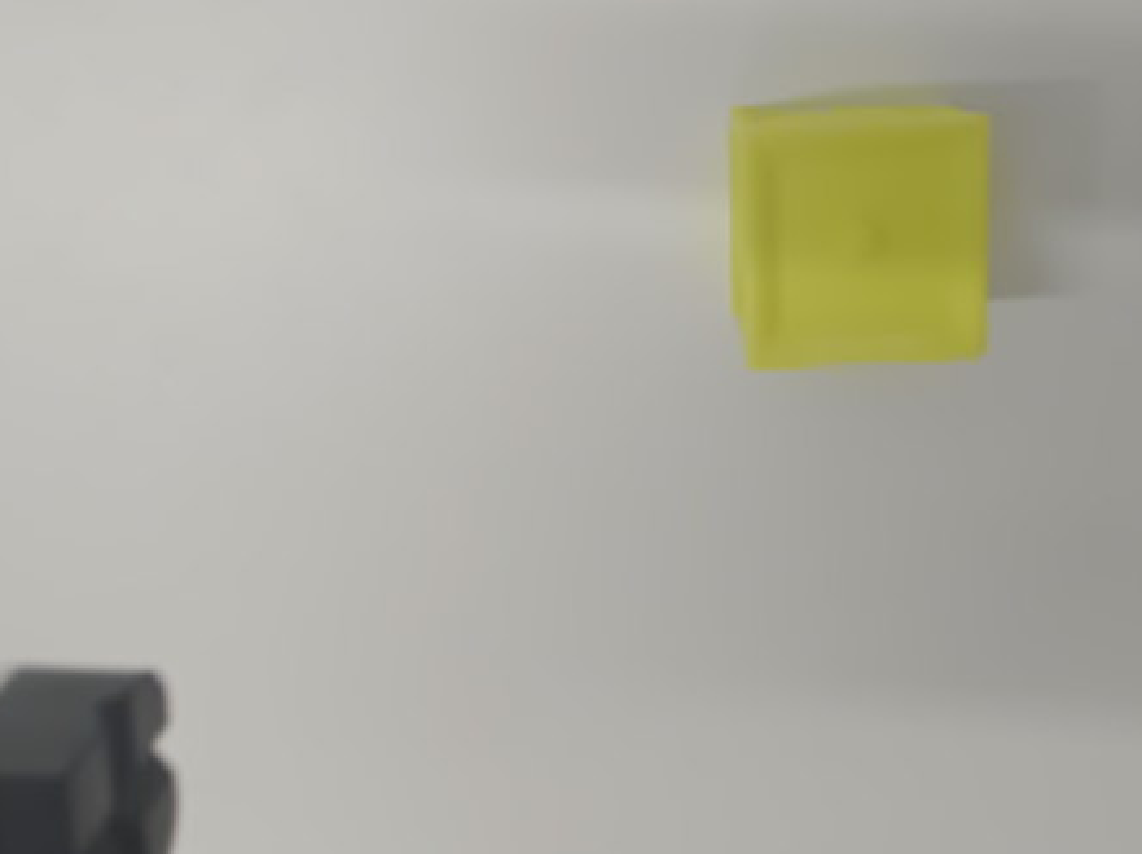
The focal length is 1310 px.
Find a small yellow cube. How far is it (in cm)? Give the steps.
Pixel: (858, 197)
Opposite edges: (734, 238), (985, 238)
Span in pixels = 985 - 734 = 251 px
Physical span ≈ 5.6 cm
Distance = focal length * physical span / span in pixels = 1310 * 5.6 / 251 = 29.2 cm
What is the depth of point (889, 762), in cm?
38.2
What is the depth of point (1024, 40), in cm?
33.0
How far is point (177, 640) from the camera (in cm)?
36.8
